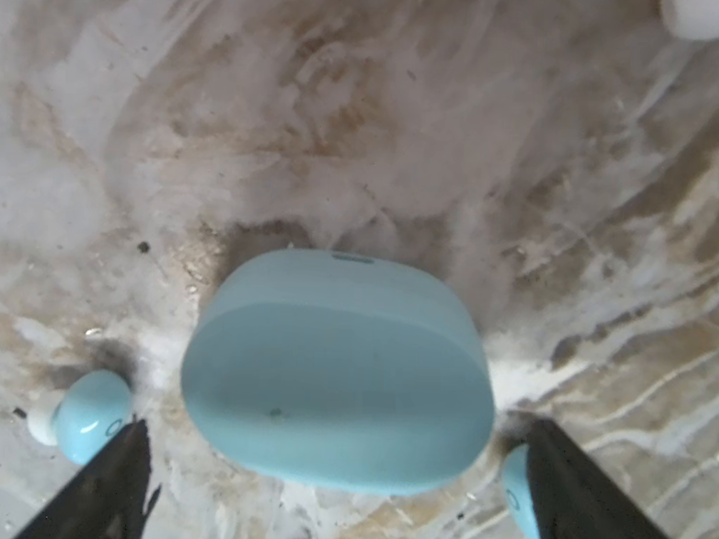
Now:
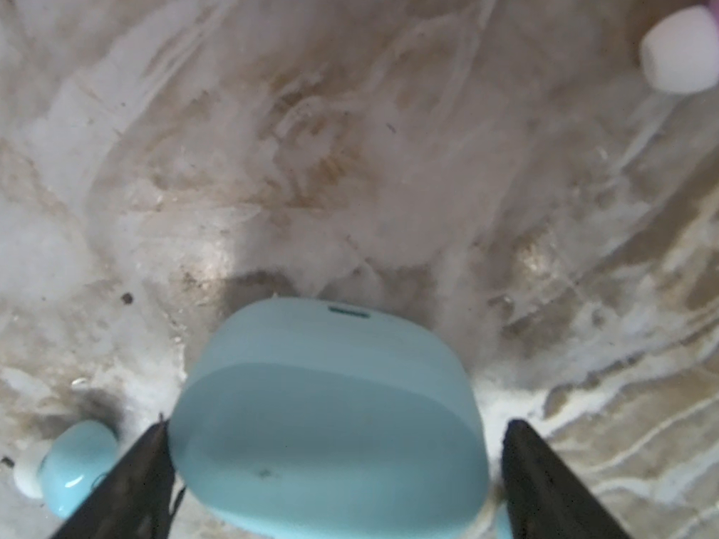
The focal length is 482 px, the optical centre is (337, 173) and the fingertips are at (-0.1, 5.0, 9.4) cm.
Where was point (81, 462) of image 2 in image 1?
[96, 409]
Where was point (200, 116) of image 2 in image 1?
[222, 61]
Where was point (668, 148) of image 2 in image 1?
[683, 99]
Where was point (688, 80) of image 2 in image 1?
[708, 26]
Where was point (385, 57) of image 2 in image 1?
[407, 3]
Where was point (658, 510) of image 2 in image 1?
[659, 461]
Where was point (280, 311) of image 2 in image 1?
[292, 261]
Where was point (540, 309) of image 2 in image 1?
[552, 260]
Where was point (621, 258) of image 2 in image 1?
[633, 209]
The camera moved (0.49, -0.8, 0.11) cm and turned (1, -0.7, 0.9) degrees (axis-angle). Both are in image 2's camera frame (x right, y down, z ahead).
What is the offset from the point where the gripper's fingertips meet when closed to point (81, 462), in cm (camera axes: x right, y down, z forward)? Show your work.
In image 1: (96, 409)
Lens distortion: small, but non-square pixels can throw off triangulation
Depth ≈ 11.0 cm
Right of the camera ≈ -5.9 cm
Down from the camera ≈ 6.2 cm
Offset = (right, down, depth) - fingertips = (-5.9, 6.2, 11.0) - (-0.1, 5.0, 9.4) = (-5.8, 1.2, 1.6) cm
Between the fingers? no
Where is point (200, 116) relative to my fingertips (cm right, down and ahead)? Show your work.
In image 1: (222, 61)
Lens distortion: small, but non-square pixels can throw off triangulation
Depth ≈ 9.4 cm
Right of the camera = (x - centre x) · depth / focal length = (200 - 337) · 9.4 / 482 = -2.7 cm
Down from the camera = (y - centre y) · depth / focal length = (116 - 173) · 9.4 / 482 = -1.1 cm
Offset = (right, down, depth) - fingertips = (-2.7, -1.1, 9.4) - (-0.1, 5.0, 9.4) = (-2.6, -6.1, 0.0) cm
Between the fingers? no
